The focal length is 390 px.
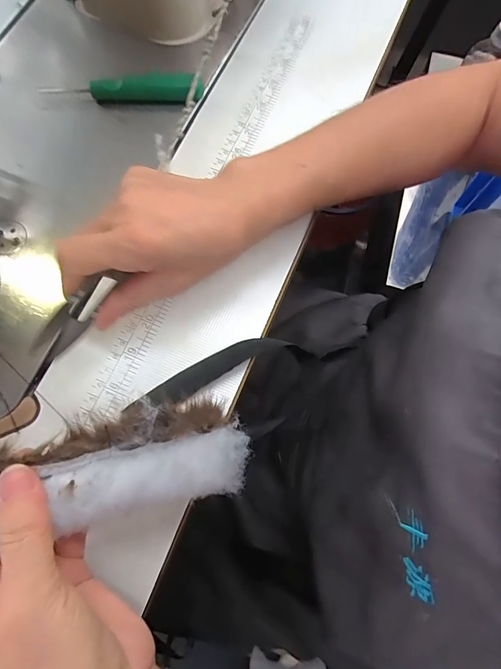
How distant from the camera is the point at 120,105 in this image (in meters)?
0.316

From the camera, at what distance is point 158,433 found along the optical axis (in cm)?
18.8

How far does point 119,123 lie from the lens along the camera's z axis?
320mm

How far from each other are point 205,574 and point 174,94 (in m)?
0.445

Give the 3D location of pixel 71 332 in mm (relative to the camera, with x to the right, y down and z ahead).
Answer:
(-106, -1, 232)

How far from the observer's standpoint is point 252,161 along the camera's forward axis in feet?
0.795

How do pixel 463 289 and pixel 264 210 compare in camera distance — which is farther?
pixel 264 210

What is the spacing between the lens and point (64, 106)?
31.4cm

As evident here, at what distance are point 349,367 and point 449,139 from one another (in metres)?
0.191

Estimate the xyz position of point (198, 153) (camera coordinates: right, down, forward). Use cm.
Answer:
(-4.1, -14.4, 31.2)

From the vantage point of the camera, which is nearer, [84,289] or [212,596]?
[84,289]

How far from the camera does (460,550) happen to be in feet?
0.532

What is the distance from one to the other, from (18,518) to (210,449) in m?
0.085

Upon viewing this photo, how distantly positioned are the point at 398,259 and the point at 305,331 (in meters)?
0.238

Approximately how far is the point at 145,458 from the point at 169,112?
0.274m

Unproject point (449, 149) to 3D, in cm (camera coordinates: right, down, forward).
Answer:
(13.6, -12.6, 26.7)

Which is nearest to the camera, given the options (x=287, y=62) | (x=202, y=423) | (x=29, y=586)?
(x=29, y=586)

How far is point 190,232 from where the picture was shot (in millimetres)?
212

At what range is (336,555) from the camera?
24.6 centimetres

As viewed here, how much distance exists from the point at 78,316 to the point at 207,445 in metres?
0.108

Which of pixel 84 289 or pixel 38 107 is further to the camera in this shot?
pixel 38 107

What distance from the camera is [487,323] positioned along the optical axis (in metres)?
0.184

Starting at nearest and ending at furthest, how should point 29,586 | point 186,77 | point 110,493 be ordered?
point 29,586 < point 110,493 < point 186,77
